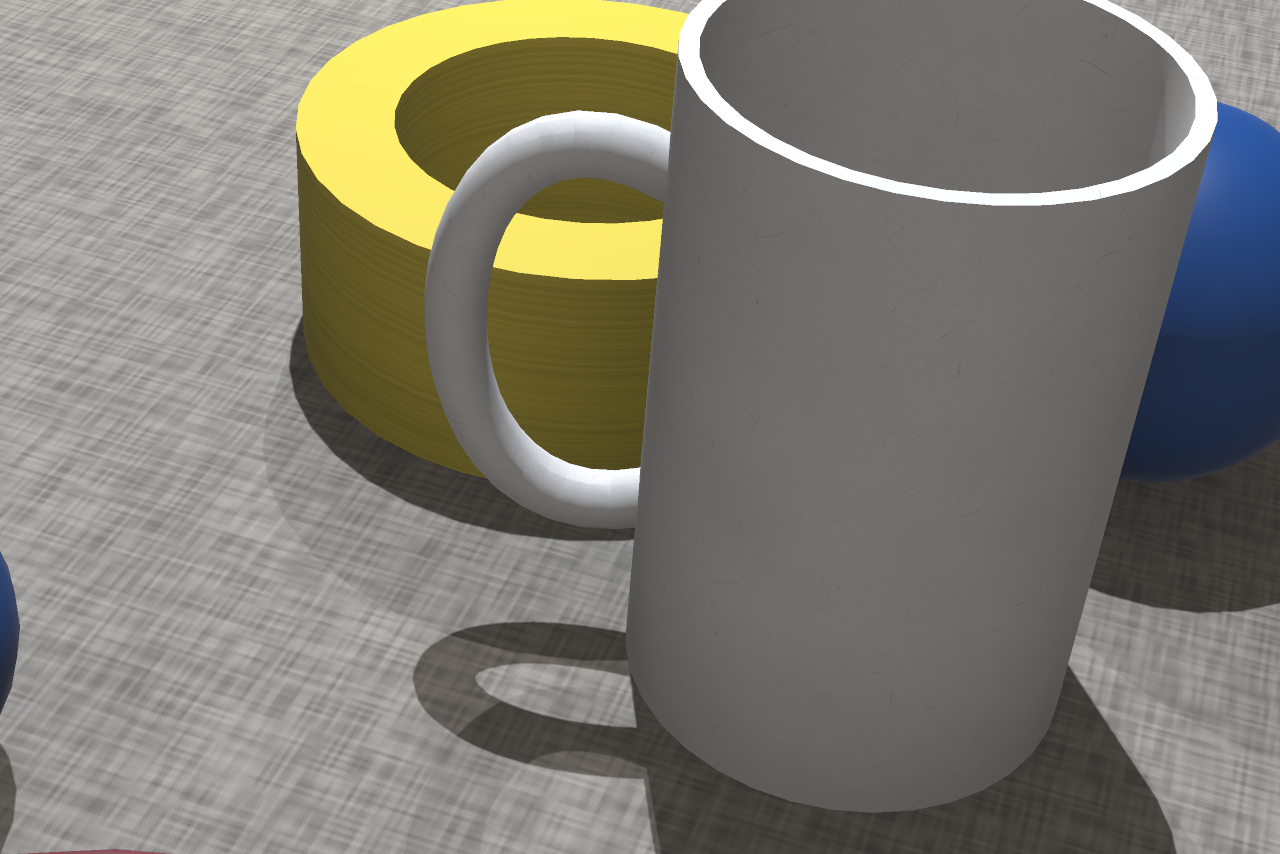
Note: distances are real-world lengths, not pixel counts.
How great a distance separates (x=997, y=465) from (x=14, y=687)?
0.17 metres

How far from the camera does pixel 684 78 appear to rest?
0.28 m

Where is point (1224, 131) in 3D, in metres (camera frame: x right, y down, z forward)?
(0.105, -0.053, 0.359)

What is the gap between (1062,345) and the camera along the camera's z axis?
270mm

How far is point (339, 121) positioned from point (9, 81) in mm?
143

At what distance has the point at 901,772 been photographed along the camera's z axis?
31.6 cm

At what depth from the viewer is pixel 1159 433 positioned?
1.182 ft

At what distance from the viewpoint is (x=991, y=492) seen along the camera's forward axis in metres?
0.28

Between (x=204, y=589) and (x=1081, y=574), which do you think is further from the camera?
(x=204, y=589)

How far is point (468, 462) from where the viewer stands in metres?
0.38

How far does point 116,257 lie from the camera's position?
43.5cm

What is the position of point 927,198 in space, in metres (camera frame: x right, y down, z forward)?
(0.036, -0.029, 0.253)

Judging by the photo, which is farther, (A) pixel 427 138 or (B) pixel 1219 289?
(A) pixel 427 138

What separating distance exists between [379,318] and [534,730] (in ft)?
0.29

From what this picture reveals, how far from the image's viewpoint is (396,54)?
416 millimetres

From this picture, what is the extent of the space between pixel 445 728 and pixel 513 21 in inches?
6.75

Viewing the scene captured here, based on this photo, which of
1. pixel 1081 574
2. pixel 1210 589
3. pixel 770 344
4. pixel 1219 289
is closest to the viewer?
pixel 770 344

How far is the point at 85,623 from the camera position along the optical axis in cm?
34.3

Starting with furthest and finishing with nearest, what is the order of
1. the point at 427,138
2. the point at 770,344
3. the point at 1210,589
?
the point at 427,138
the point at 1210,589
the point at 770,344

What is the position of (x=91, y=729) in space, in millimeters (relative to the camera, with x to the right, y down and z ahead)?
(-89, 49, 324)

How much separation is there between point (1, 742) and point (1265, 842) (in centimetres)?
20.4

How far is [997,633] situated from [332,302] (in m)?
0.15
